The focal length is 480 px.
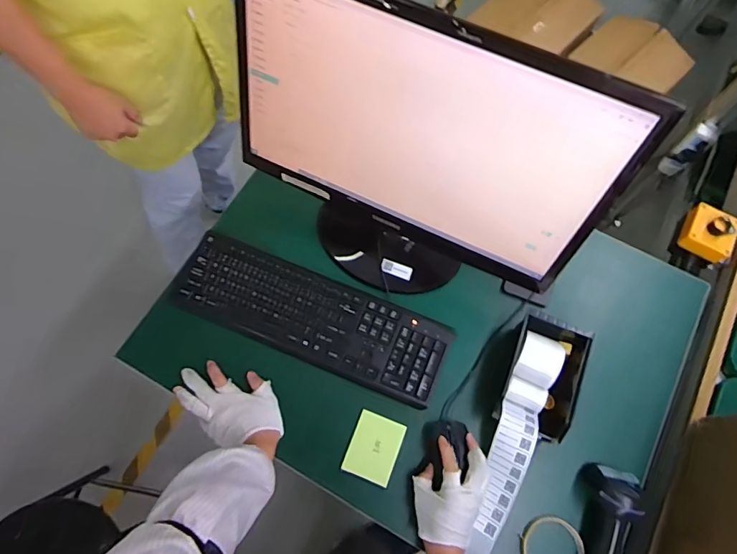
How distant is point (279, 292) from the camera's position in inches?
30.94

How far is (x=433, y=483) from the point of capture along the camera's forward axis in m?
0.669

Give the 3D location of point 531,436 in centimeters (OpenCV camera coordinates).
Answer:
(23.5, 23.0, 68.6)

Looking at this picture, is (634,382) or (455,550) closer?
(455,550)

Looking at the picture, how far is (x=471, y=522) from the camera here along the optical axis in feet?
2.134

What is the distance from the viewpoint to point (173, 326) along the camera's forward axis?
0.763m

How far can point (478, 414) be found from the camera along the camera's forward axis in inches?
29.85

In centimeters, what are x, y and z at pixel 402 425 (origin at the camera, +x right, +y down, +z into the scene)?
(5.2, 22.8, 73.2)

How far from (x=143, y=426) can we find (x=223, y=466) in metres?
1.050

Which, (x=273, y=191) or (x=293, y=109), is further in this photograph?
(x=273, y=191)

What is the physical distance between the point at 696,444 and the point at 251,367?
660 mm

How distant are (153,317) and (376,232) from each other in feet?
1.282

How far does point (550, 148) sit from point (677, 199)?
979 mm

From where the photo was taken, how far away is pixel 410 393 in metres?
0.739

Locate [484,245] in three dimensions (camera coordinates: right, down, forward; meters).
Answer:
(0.173, -0.048, 0.710)

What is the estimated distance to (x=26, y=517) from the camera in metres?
1.016

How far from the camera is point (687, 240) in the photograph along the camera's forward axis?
0.850 m

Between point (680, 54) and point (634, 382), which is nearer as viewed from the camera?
point (634, 382)

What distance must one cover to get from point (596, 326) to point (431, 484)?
18.79 inches

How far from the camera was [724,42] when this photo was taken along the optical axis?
1.811 metres

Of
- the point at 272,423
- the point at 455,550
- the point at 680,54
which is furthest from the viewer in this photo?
the point at 680,54

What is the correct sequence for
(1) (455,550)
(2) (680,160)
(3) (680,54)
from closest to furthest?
(1) (455,550)
(2) (680,160)
(3) (680,54)

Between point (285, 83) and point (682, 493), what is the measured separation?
779mm
